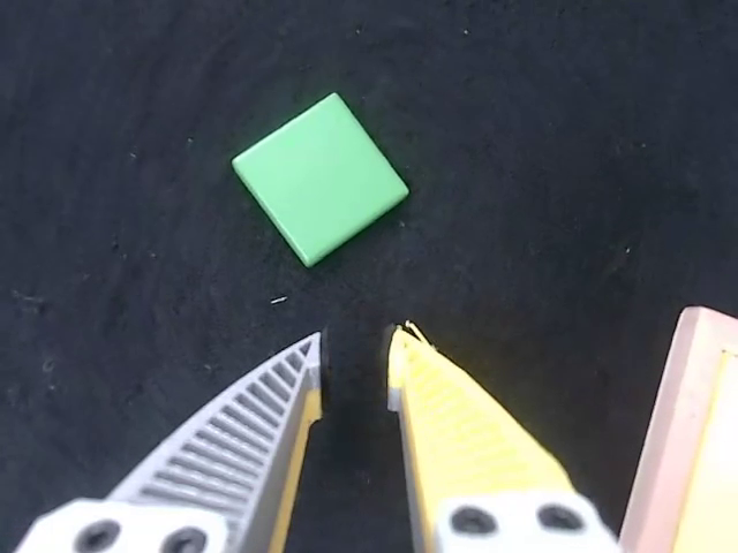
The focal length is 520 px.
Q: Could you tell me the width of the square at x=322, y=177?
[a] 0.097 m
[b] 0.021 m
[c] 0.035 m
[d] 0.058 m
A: c
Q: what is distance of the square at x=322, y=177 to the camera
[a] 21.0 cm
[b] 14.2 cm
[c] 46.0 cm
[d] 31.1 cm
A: b
